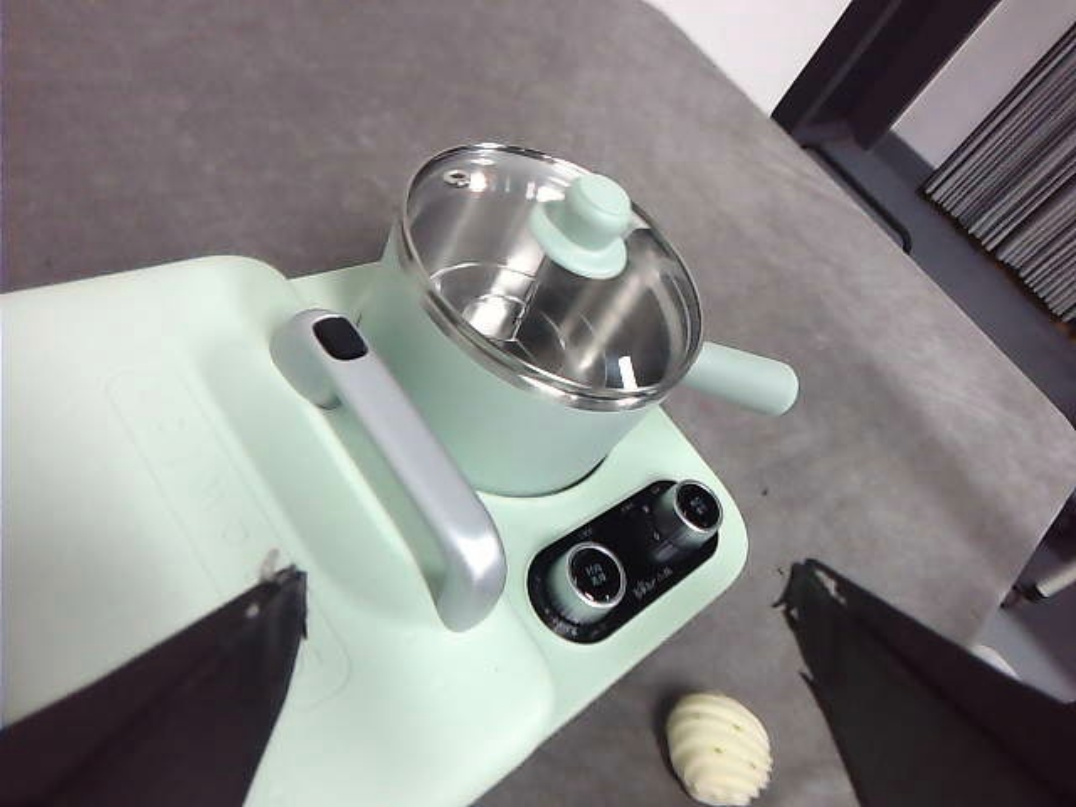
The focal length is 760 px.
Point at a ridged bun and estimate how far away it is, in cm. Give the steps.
Position in the image: (722, 747)
Edges: (666, 748), (770, 748)
Apparent size = 770 - 666 = 104 px
Real size: about 5.5 cm
Depth = focal length * real size / apparent size = 760 * 5.5 / 104 = 40.2 cm
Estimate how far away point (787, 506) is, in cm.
55.2
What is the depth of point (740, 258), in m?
0.728
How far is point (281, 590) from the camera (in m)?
0.113
